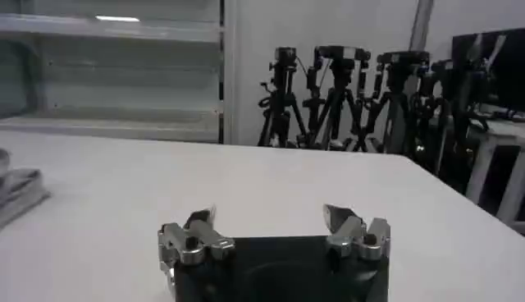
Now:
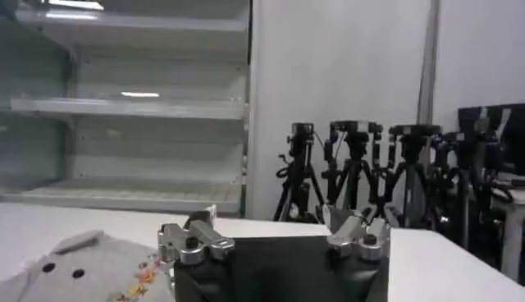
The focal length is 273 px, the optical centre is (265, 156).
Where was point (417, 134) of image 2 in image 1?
[406, 63]
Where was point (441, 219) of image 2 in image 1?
[417, 148]
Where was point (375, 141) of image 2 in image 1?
[361, 69]
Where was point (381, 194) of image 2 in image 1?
[363, 125]
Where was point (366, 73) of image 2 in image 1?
out of view
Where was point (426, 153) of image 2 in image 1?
[413, 82]
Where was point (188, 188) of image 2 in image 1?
[168, 117]
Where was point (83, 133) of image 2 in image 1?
[48, 58]
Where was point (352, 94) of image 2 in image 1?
[342, 17]
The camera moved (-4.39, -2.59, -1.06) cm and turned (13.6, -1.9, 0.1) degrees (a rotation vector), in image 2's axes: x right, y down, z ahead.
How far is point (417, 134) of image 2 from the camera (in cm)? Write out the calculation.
Match in image 1: (406, 63)
Lens distortion: small
Without the rotation = (406, 63) rotated by (-13.6, 1.9, -0.1) degrees = (410, 130)
Shift in x = 410 - 417 = -7 px, too small to triangulate
Estimated depth ≈ 121.6 cm
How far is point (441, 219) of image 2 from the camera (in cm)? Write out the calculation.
Match in image 1: (417, 148)
Lens distortion: small
Without the rotation = (417, 148) rotated by (-13.6, 1.9, -0.1) degrees = (433, 214)
Shift in x = 433 - 441 = -8 px, too small to triangulate
Estimated depth ≈ 110.3 cm
